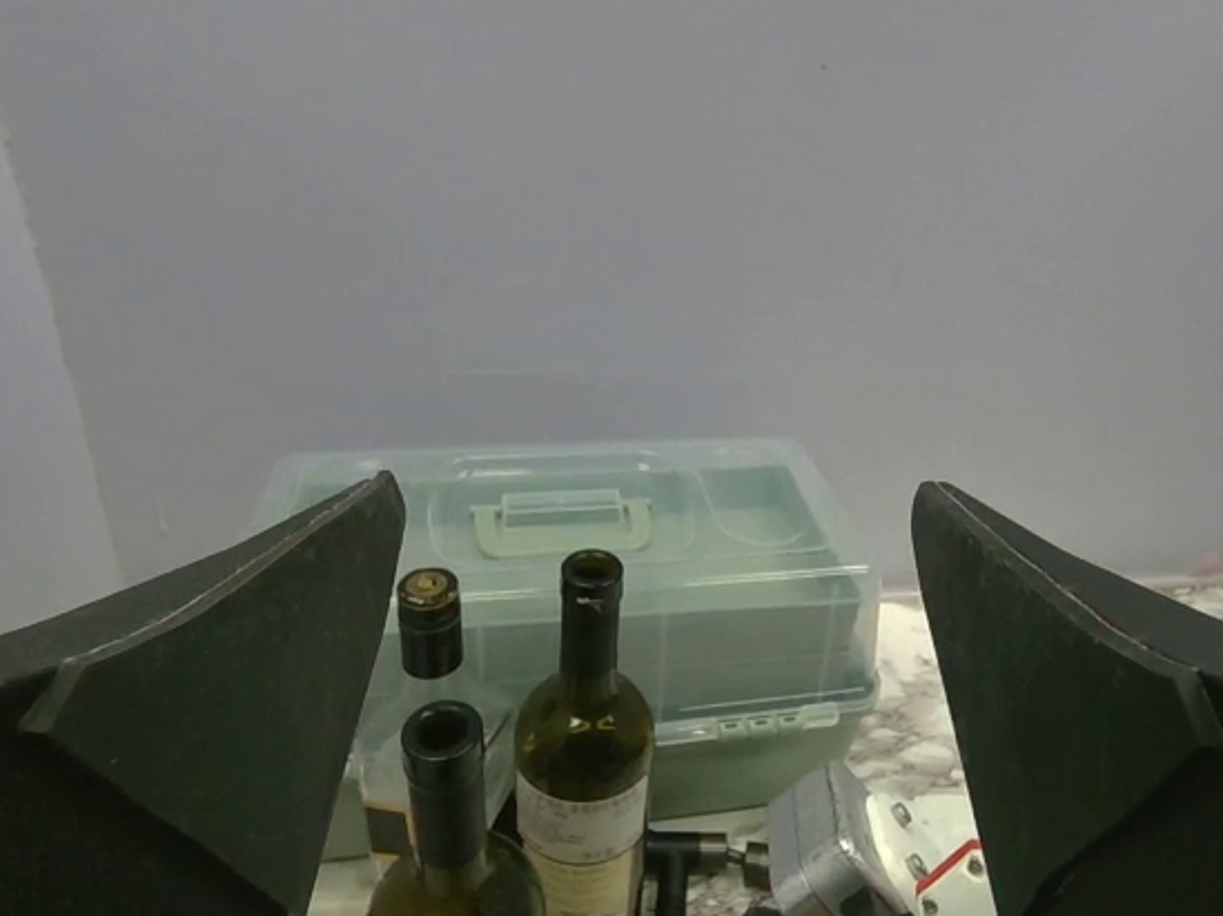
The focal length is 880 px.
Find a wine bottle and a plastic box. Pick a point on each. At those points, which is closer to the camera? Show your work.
Wine bottle: at (586, 725), depth ≈ 42.9 cm
Plastic box: at (749, 576), depth ≈ 55.0 cm
Depths: 42.9 < 55.0
Answer: wine bottle
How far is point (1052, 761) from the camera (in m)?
0.095
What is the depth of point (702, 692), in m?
0.558
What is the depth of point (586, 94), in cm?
63.9
